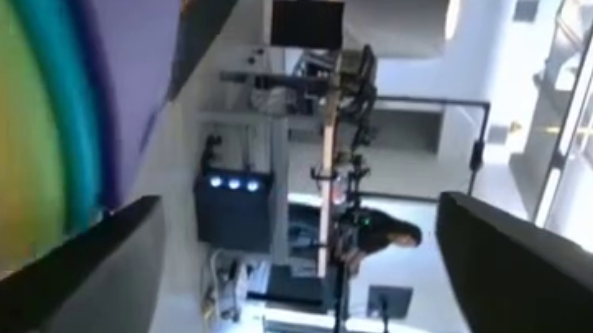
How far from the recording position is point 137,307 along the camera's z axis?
87mm

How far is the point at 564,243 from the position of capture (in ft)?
0.279

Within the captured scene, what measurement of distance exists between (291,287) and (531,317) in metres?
3.820

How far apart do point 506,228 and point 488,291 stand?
1.1cm

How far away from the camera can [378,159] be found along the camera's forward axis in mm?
3776

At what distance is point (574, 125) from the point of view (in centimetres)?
352.8

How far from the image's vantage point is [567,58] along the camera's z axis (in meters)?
3.397

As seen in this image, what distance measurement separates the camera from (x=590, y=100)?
3447mm

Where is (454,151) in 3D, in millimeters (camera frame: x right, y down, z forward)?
(1080, -109, 3784)

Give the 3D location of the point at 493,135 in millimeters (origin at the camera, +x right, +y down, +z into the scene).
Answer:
(1343, -221, 3768)

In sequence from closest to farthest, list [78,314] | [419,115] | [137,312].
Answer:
[78,314], [137,312], [419,115]

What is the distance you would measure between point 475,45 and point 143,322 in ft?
11.658

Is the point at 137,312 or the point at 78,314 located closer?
the point at 78,314

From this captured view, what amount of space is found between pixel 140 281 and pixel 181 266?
2871 millimetres

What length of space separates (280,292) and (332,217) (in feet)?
3.083

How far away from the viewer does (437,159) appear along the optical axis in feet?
12.508

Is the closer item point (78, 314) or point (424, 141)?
point (78, 314)

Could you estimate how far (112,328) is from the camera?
0.252 feet

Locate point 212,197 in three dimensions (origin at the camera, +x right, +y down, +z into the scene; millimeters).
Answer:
(-468, 170, 2940)

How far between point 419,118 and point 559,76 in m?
0.890

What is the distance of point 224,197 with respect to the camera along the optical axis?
2.927 metres

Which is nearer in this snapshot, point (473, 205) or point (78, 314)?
point (78, 314)

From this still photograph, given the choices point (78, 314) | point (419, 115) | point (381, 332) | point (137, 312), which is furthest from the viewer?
point (381, 332)
